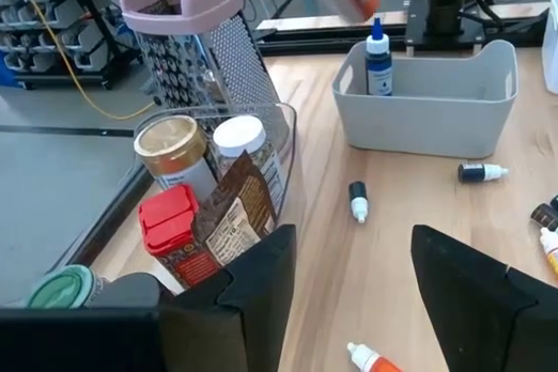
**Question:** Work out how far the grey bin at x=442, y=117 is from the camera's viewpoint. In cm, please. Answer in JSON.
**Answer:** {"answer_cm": 35.2}

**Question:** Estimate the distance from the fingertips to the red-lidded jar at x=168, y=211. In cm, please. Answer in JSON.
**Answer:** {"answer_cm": 22.4}

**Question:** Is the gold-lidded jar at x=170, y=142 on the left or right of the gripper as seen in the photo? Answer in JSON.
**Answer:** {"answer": "left"}

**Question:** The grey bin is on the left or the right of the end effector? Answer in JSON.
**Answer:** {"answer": "right"}

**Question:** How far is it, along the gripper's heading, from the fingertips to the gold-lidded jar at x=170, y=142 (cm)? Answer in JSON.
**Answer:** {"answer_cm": 20.1}

